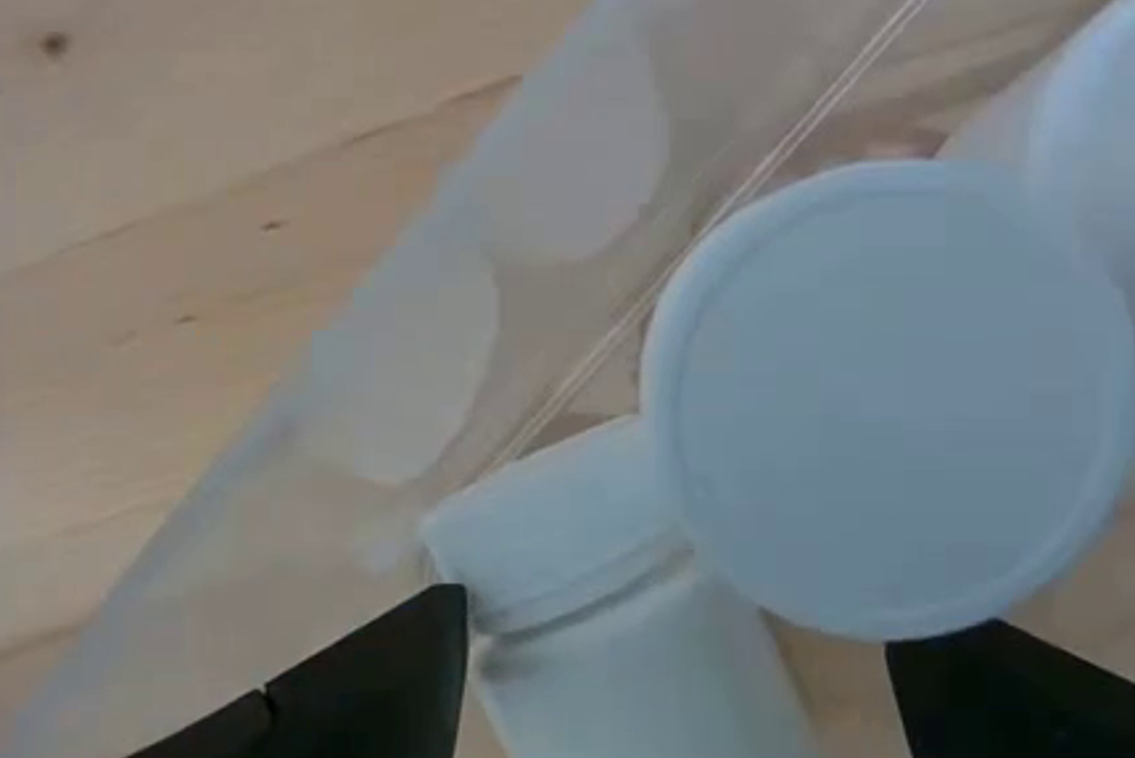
Q1. How wide does the white cap at (890,373) measure (centimetres)? Digits only.
A1. 3.8

